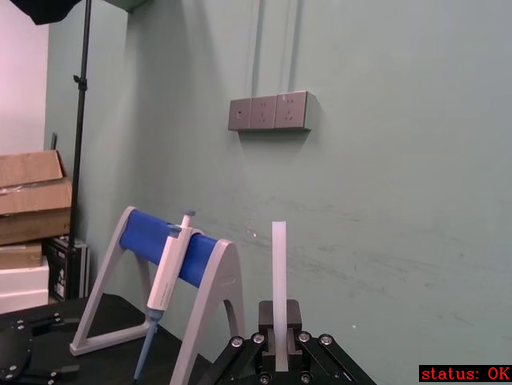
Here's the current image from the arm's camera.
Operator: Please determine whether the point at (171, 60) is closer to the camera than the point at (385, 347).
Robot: no
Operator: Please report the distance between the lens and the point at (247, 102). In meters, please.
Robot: 0.864 m
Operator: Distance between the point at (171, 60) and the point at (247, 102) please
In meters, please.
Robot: 0.500 m
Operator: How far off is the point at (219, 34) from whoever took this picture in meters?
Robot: 0.998 m
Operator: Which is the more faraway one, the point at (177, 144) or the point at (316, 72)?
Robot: the point at (177, 144)
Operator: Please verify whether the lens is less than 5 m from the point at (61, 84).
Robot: yes
